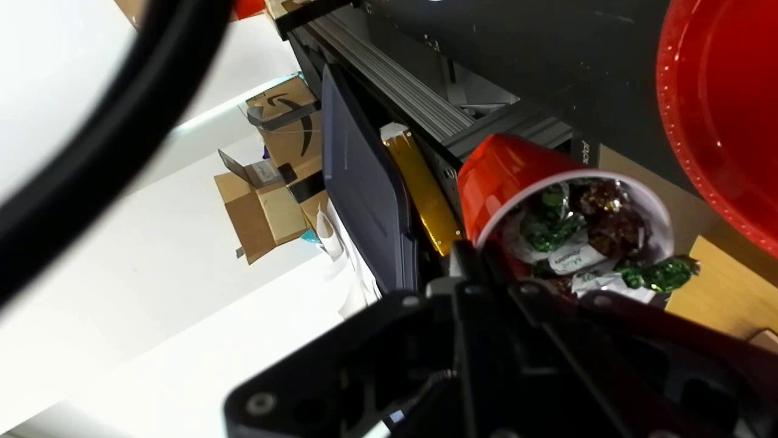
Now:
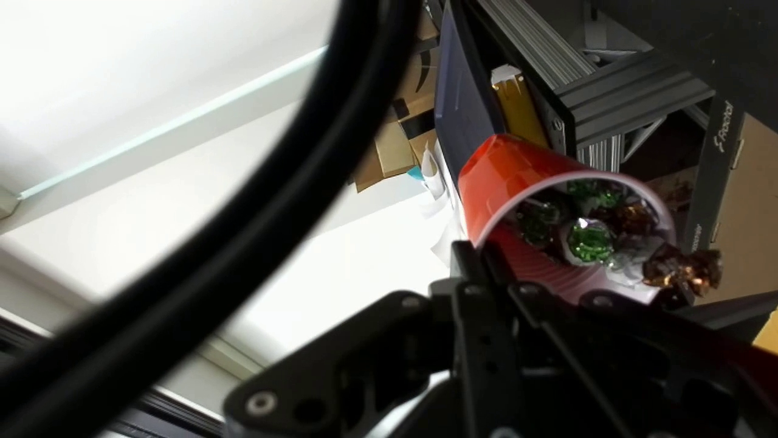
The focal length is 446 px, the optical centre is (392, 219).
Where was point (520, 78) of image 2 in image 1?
[408, 133]
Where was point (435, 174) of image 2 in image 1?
[331, 234]
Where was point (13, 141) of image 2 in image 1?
out of view
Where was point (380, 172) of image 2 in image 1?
[272, 240]
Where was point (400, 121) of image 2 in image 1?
[288, 186]
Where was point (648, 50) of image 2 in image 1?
[514, 102]
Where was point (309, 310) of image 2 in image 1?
[204, 403]
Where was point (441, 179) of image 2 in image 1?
[338, 239]
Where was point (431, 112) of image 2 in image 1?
[320, 173]
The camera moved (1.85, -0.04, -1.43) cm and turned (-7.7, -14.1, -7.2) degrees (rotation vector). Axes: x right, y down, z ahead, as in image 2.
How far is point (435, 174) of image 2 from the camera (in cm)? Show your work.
In image 1: (331, 234)
Lens distortion: small
Without the rotation = (331, 234) rotated by (7.7, 14.1, 7.2) degrees = (444, 173)
Parallax in x = 444 − 435 = 9 px, too small to triangulate
Depth by eye ≈ 97.6 cm
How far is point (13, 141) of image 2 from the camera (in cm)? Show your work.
In image 1: out of view, so can't triangulate
Depth by eye ≈ 160.5 cm
